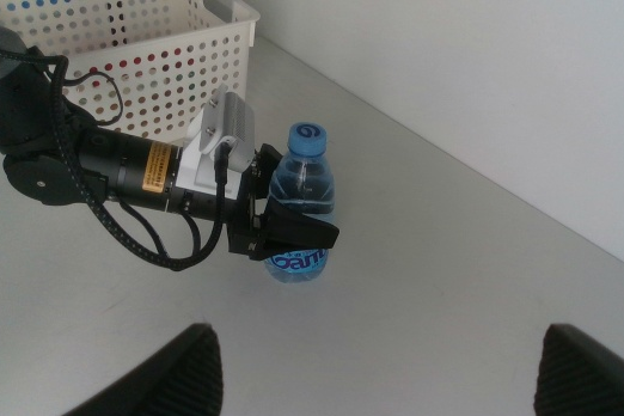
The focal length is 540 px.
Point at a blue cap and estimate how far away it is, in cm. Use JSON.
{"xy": [305, 133], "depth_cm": 44.6}
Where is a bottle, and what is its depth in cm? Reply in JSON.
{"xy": [303, 178], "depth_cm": 45.5}
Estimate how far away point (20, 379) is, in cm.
43.5
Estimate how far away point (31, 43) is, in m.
0.650
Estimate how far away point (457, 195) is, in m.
0.703
